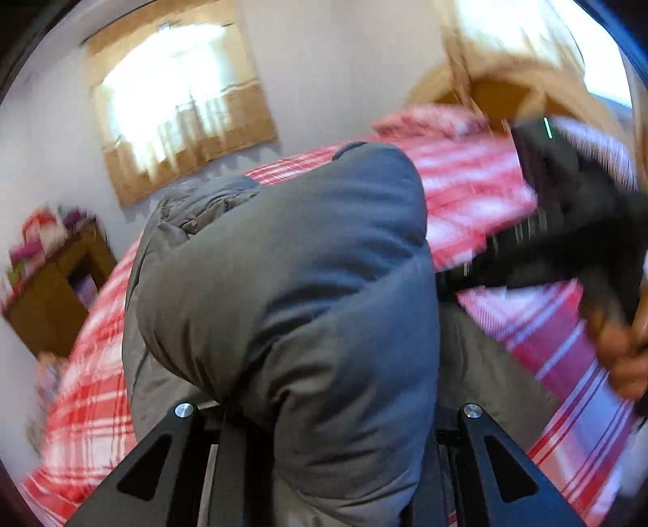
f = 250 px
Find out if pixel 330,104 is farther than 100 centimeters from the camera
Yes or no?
yes
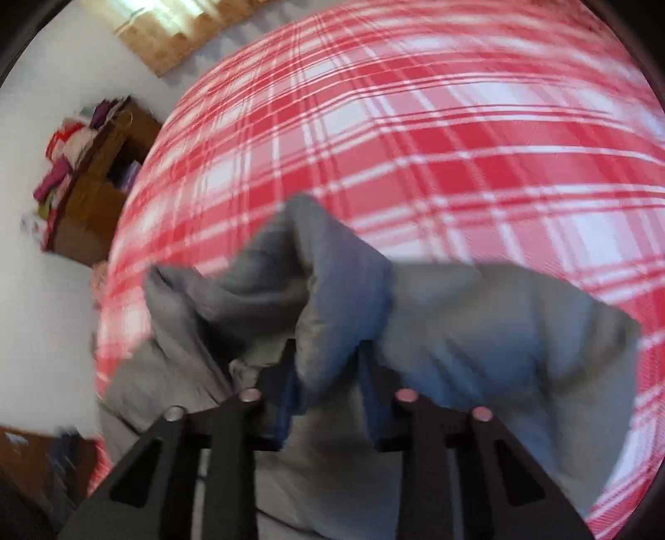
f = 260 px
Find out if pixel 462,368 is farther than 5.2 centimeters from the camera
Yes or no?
yes
